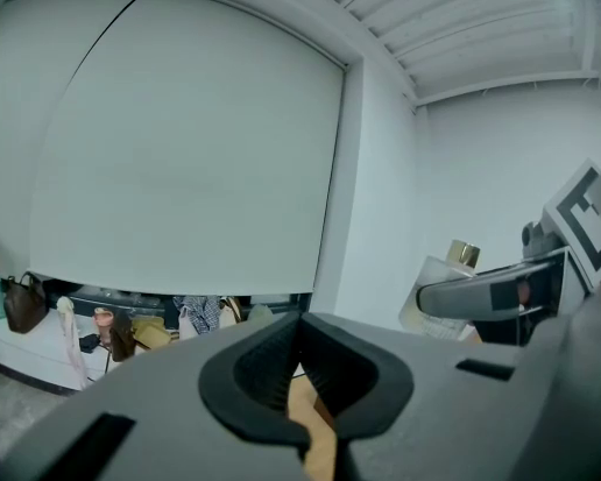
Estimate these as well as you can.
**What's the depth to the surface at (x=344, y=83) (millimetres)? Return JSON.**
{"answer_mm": 1227}

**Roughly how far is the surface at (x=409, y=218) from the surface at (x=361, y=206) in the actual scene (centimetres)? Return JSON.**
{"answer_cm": 80.5}

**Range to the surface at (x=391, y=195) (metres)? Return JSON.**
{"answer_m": 1.362}

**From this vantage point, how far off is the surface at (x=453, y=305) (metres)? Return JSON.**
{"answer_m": 0.098}

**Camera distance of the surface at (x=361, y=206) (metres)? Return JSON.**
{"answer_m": 1.148}

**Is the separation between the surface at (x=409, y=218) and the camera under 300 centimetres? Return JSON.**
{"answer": true}

